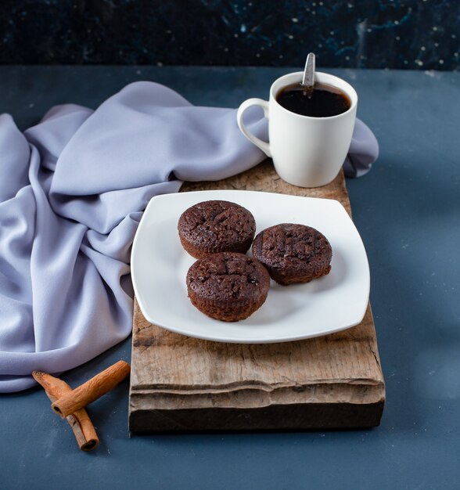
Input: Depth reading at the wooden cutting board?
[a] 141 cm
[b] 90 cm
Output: b
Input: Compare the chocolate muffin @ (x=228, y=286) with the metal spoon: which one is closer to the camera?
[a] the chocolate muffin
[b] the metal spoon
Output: a
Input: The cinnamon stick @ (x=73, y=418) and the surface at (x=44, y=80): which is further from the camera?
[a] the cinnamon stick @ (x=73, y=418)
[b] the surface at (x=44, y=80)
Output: b
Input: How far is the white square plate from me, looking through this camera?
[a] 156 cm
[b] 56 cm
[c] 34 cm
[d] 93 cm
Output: d
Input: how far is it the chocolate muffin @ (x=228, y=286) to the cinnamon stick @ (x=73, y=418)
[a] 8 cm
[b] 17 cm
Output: b
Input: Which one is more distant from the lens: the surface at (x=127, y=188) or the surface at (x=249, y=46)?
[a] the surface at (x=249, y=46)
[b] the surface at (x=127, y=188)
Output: a
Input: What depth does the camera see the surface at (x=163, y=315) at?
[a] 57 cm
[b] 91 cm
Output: b
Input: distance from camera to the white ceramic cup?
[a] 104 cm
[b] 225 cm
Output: a
